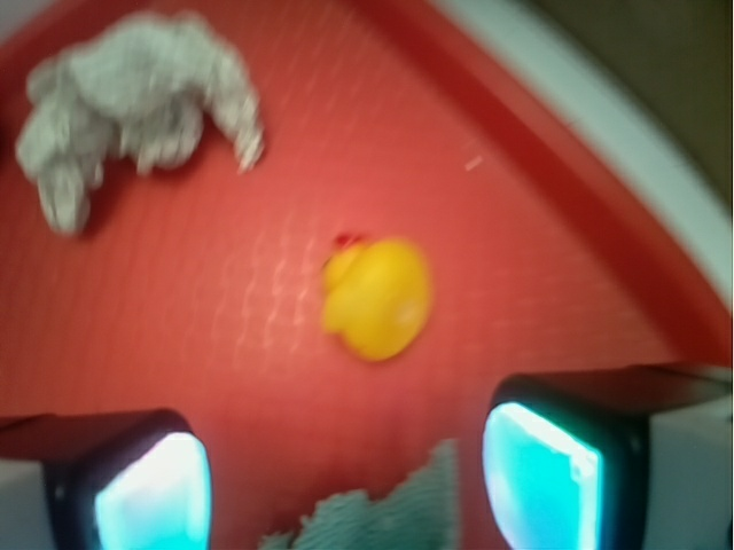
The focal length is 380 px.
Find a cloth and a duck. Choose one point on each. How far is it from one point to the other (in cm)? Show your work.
Cloth: at (379, 509), depth: about 10.2 cm
Duck: at (379, 298), depth: about 9.5 cm
Difference in the image plane: about 5.9 cm
Depth difference = 10.2 - 9.5 = 0.7 cm
Distance = sqrt(difference in the image plane^2 + depth difference^2) = sqrt(5.9^2 + 0.7^2) = 5.9 cm
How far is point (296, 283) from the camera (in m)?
0.12
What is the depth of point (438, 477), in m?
0.10
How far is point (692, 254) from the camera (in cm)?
10.5
